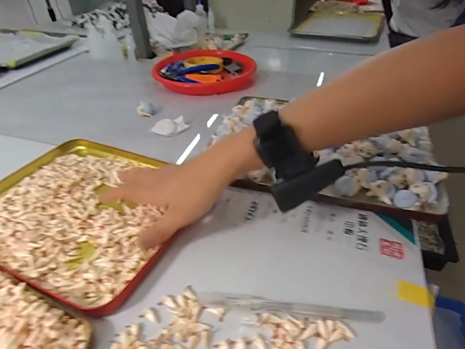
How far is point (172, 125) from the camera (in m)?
0.495
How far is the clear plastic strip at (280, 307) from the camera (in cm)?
26.2
